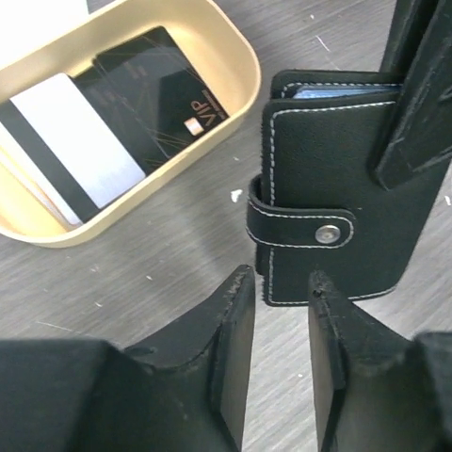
How far must the jaws travel forward to reach the level of the card holder at pixel (334, 225)?
[A] 0.8 in
[B] 3.6 in
[C] 1.3 in
[D] 2.2 in
Answer: [A] 0.8 in
Tell me how far into the scene the tan tray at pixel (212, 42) sits, measured from the camera.
[A] 11.6 in
[B] 23.5 in
Answer: [A] 11.6 in
what sideways move puts the gripper in line with the card holder at pixel (334, 225)?
[A] right by 0.8 in
[B] left by 0.8 in
Answer: [A] right by 0.8 in
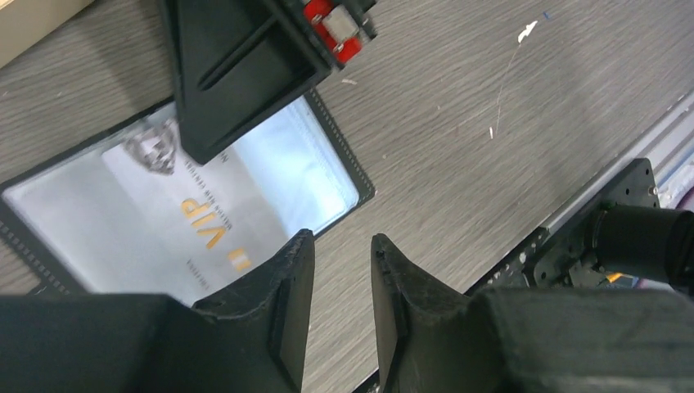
How far must the jaws travel forward to reach the level of the pale VIP card in inches?
Answer: 1.0 in
what sideways move puts the gripper in line with the pale VIP card?
[A] right by 2.6 in
[B] left by 2.6 in
Answer: [B] left by 2.6 in
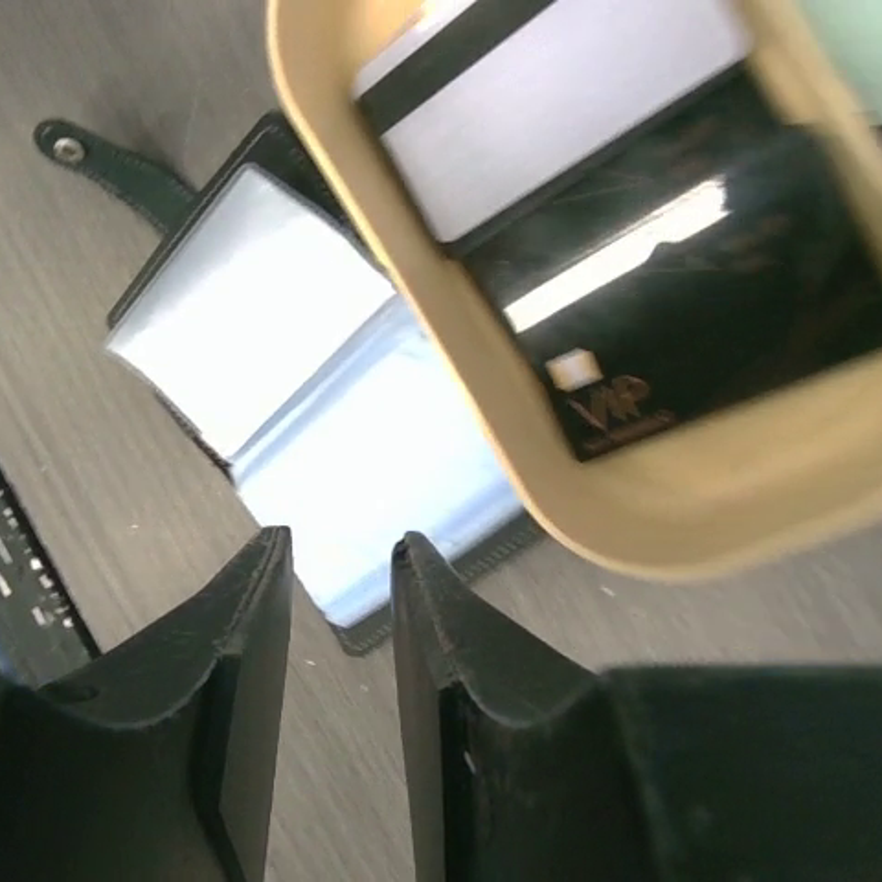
How far must the jaws travel forward to reach the level of the tan tray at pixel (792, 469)?
[A] 2.9 in
[B] 1.7 in
Answer: [B] 1.7 in
what sideways move puts the gripper in line with the tan tray?
[A] right by 4.6 in
[B] left by 4.6 in
Answer: [A] right by 4.6 in
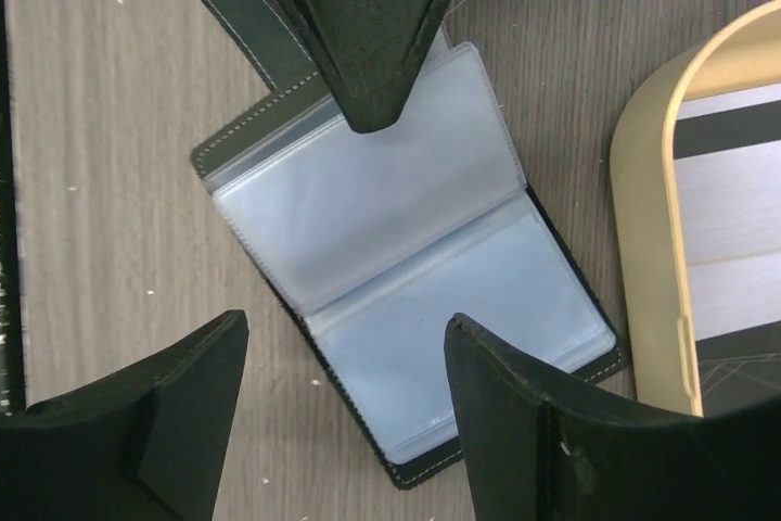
How far must the jaws travel forward to reach the level of the tan tray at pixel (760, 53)?
[A] 1.8 in
[B] 1.1 in
[C] 2.9 in
[D] 4.7 in
Answer: [C] 2.9 in
what sideways move puts the gripper in line with the tan tray?
[A] right by 5.6 in
[B] left by 5.6 in
Answer: [A] right by 5.6 in
